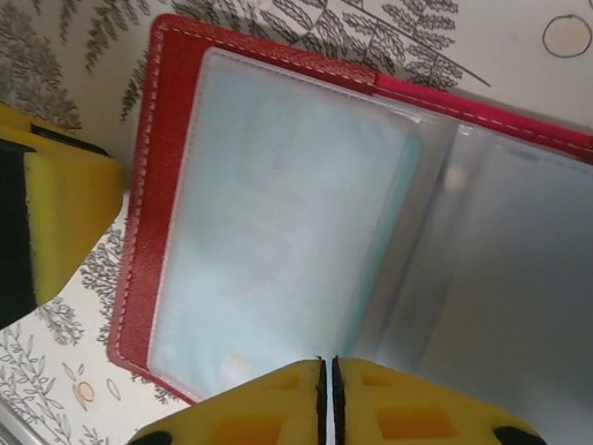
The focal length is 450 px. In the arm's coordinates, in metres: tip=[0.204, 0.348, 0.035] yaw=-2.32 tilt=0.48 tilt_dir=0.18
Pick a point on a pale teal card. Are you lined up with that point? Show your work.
Pale teal card: pixel (287, 231)
Where the gripper would land: (355, 346)
Offset right in the image ~ -0.016 m
Offset up in the image ~ 0.027 m
Image right, in the arm's axes = (cos(yaw), sin(yaw)) = (cos(-2.32), sin(-2.32)) = (-0.681, -0.732)
Image up, in the arm's axes = (-sin(yaw), cos(yaw)) = (0.732, -0.681)
Move = offset right * image right + offset up * image up = -0.016 * (-0.681, -0.732) + 0.027 * (0.732, -0.681) = (0.031, -0.007) m
Target = tip + move = (0.204, 0.348) + (0.031, -0.007) = (0.235, 0.341) m
Length of the move = sqrt(0.031**2 + (-0.007)**2) = 0.032 m
Lined up (within 0.02 m)? 0.032 >= 0.02, so no
